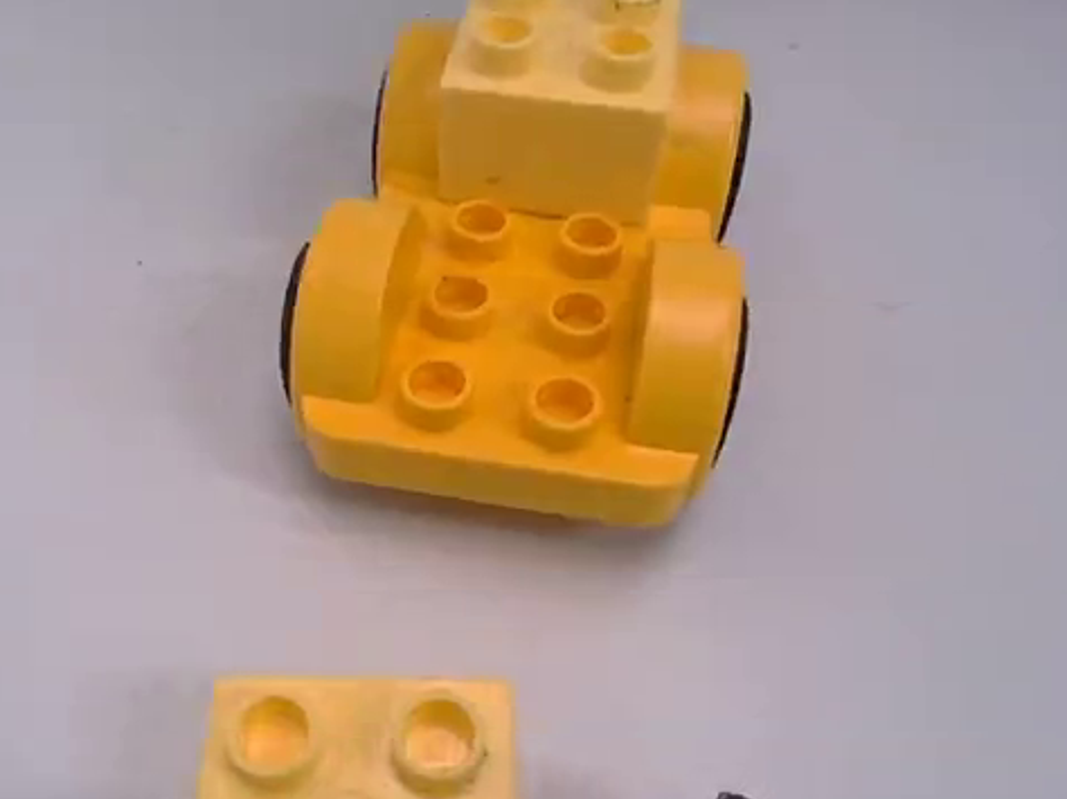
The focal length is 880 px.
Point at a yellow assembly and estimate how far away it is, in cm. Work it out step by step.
Location: (512, 329)
Edges: (336, 203), (742, 270)
Size in pixels = √((742 - 336)² + (270 - 203)²) = 411 px
Real size ≈ 5.4 cm
Distance from the camera = focal length · real size / size in pixels = 880 · 5.4 / 411 = 11.6 cm
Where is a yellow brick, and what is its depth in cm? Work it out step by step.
Location: (557, 82)
Edges: (441, 83), (670, 104)
Size in pixels = √((670 - 441)² + (104 - 83)²) = 230 px
Real size ≈ 3.2 cm
Distance from the camera = focal length · real size / size in pixels = 880 · 3.2 / 230 = 12.2 cm
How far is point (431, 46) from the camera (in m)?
0.138
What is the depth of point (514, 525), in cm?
12.9
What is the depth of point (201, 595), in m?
0.122
